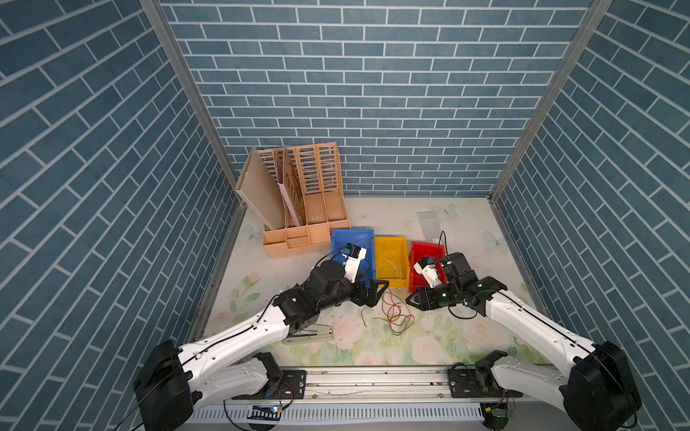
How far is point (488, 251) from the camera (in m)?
1.058
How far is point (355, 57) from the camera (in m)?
0.815
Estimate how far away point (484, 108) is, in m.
0.953
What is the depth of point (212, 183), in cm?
104.0
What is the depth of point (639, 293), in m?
0.628
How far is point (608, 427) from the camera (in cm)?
39.9
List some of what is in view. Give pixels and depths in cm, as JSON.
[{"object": "beige folder board", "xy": [256, 182], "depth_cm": 99.0}, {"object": "peach desk file organizer", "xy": [316, 171], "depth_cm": 111.6}, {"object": "small green circuit board", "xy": [501, 413], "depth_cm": 71.7}]
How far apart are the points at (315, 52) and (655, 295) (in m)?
1.072
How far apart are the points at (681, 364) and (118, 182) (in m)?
1.290
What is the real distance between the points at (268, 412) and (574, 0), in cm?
140.6
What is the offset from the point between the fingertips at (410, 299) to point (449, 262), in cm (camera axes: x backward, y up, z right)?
14.5, 13.8, 7.1
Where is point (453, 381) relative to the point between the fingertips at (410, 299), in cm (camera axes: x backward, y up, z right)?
6.5, -21.3, 10.9
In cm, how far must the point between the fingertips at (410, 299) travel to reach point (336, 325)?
25.6
